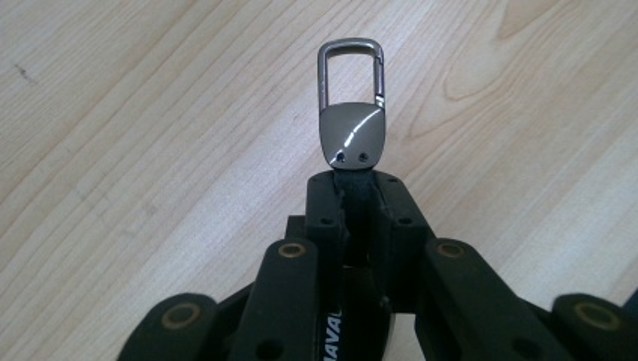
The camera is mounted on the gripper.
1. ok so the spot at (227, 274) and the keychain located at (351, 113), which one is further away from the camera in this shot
the spot at (227, 274)
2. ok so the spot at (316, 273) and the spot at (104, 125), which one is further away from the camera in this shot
the spot at (104, 125)
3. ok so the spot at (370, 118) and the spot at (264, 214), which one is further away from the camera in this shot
the spot at (264, 214)
